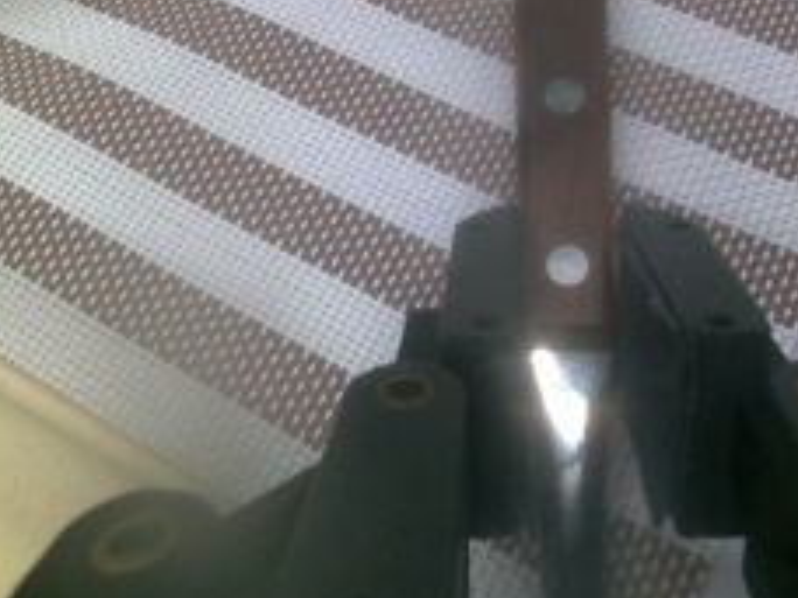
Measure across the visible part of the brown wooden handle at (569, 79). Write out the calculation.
True size ~ 1.1 cm
Edge pixels: (520, 81), (608, 79)
Size in pixels = sqrt((608 - 520)**2 + (81 - 79)**2) = 88 px
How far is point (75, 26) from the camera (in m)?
0.134
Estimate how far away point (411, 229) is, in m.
0.117
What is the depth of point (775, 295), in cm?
11.1
